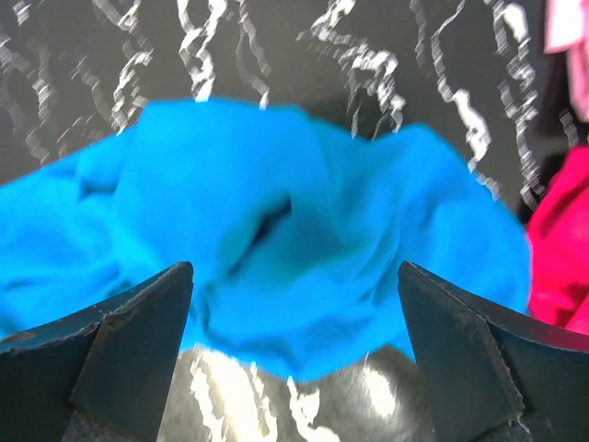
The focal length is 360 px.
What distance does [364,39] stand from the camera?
0.271 meters

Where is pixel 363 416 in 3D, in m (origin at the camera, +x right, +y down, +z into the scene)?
(0.049, 0.145, 0.271)

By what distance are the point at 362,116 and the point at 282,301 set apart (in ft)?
0.497

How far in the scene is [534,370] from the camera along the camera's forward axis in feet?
0.214

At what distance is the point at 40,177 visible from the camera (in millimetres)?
280

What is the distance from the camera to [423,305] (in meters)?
0.121

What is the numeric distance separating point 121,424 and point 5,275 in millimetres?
229

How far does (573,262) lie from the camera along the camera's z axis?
0.236 metres

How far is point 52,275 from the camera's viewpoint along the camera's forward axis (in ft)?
0.830

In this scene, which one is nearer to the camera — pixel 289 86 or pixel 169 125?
pixel 169 125

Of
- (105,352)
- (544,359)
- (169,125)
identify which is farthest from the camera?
(169,125)

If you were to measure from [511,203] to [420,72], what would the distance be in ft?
0.391

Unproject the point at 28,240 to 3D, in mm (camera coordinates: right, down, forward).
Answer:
(-197, 12, 260)

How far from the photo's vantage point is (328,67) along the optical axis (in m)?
0.273

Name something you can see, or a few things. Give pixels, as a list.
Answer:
- medium blue t-shirt (304, 203)

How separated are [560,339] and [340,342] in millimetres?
156

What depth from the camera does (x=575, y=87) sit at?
250mm

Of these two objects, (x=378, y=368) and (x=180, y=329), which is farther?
(x=378, y=368)
